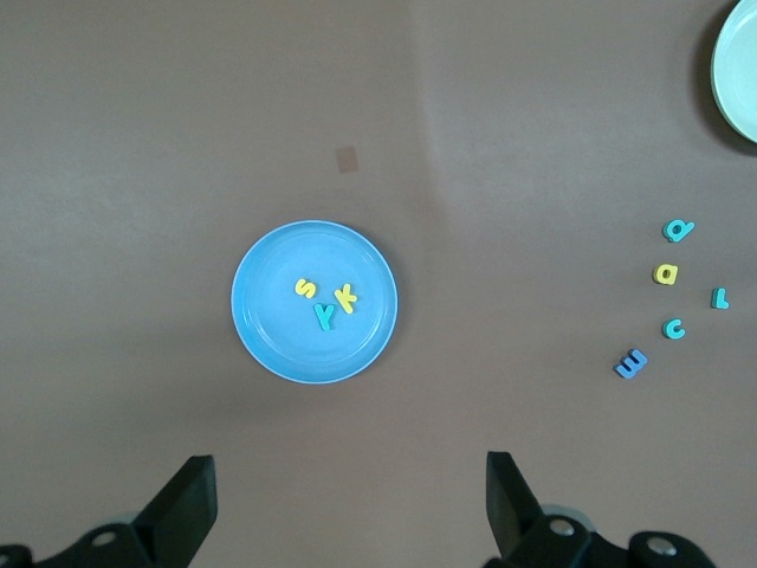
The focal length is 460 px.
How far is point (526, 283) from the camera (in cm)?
57.1
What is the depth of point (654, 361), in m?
0.586
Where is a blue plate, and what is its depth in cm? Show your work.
Location: (296, 326)
Edges: (231, 301), (396, 301)
Span in pixels = 396 - 231 = 165 px
True span ≈ 19.7 cm
Depth = focal length * true span / span in pixels = 460 * 19.7 / 165 = 54.9 cm
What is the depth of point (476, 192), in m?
0.556
